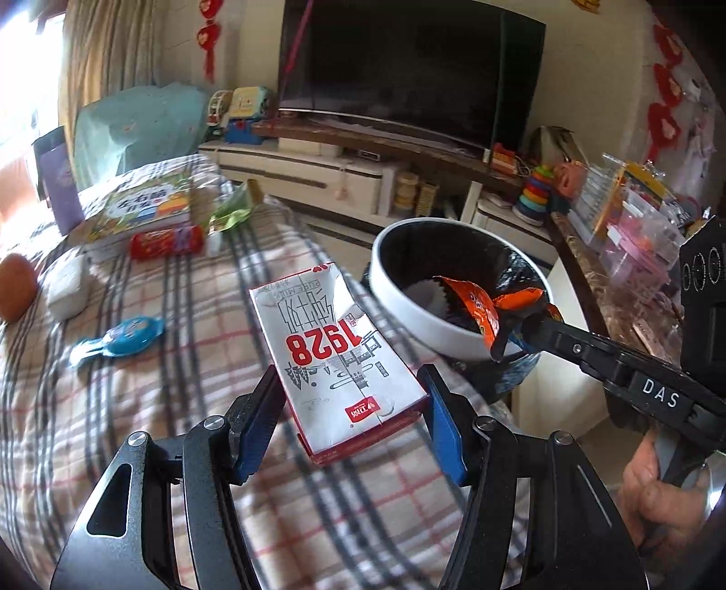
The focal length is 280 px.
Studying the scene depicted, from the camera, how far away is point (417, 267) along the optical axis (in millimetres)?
355

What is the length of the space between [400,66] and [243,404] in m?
1.32

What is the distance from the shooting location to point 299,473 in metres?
0.14

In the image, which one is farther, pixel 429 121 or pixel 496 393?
pixel 429 121

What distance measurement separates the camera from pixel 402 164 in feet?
3.73

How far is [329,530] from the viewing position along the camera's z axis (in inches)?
4.62

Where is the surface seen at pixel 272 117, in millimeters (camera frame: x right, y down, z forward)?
(-417, -977, 1243)

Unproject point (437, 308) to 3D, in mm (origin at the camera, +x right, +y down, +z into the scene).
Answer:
(103, 11, 320)

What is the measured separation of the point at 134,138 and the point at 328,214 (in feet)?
4.08

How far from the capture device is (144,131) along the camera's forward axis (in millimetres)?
1064

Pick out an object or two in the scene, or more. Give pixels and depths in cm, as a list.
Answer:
- milk carton [336,350]: 10.8 cm
- plaid bed [136,409]: 14.3 cm

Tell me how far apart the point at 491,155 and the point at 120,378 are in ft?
3.84

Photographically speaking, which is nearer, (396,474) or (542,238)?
(396,474)

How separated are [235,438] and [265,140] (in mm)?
1556

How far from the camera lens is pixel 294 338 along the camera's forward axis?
112 millimetres

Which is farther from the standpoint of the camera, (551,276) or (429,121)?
(429,121)

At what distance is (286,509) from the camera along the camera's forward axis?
123 millimetres

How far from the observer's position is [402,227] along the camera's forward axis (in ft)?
1.04
